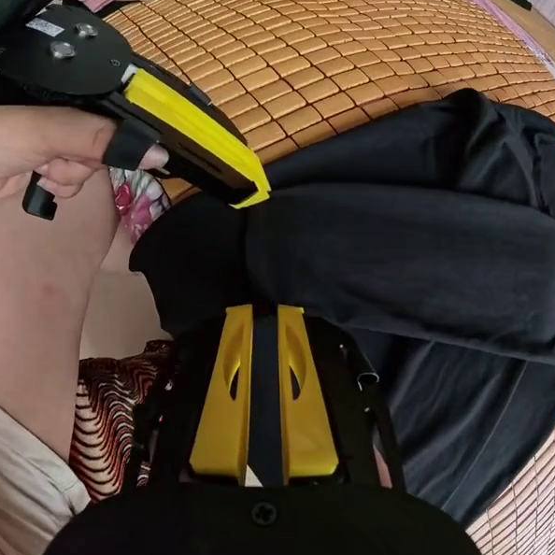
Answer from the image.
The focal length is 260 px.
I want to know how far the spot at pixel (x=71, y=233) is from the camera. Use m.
0.209
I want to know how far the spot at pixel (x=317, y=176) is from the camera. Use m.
0.211
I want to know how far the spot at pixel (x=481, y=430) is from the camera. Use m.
0.171
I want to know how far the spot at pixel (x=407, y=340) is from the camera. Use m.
0.190
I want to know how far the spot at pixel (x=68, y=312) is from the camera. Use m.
0.212
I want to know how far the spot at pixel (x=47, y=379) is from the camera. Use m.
0.172
